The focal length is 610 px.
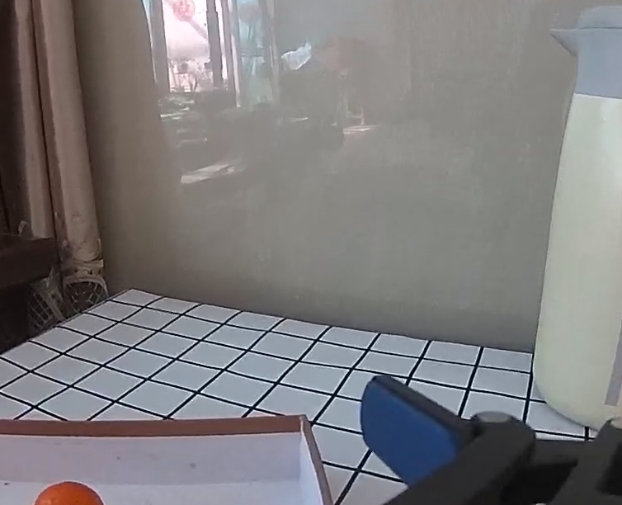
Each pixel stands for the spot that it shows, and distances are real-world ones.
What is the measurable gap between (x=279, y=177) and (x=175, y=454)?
32.2 centimetres

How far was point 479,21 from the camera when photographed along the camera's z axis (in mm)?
476

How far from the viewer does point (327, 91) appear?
546mm

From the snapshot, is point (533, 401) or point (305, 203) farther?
point (305, 203)

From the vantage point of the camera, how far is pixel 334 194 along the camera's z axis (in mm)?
569

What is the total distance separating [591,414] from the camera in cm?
37.7

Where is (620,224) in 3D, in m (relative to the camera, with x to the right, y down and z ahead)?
(0.195, -0.015, 0.348)

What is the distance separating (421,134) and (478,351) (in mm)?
189

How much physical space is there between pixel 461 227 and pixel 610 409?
215 millimetres

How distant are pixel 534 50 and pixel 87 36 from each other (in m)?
0.47

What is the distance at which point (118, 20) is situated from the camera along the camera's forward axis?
0.61 meters

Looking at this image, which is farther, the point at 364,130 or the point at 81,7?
the point at 81,7

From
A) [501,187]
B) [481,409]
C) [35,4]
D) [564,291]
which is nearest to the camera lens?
[564,291]

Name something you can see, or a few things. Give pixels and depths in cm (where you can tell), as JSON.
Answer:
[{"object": "box", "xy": [308, 471], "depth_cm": 30.7}, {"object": "tablecloth", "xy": [428, 376]}]

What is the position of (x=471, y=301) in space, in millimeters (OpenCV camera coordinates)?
(146, 44, 541)

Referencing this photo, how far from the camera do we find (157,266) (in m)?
0.67

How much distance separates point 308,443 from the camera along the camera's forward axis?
1.028 ft

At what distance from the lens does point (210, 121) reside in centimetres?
60.1
